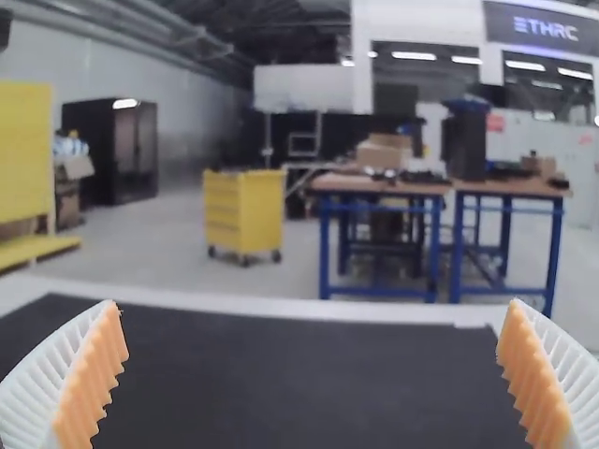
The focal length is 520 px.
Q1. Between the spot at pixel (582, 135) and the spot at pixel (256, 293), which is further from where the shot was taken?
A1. The spot at pixel (582, 135)

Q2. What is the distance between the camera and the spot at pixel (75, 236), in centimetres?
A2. 501 cm

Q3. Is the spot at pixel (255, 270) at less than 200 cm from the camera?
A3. No

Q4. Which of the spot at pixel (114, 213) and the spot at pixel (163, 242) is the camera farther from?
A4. The spot at pixel (114, 213)

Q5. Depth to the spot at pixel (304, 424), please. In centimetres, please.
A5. 61 cm

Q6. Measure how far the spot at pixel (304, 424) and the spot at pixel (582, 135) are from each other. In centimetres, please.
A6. 646 cm

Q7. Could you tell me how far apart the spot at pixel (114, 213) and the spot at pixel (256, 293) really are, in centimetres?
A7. 381 cm

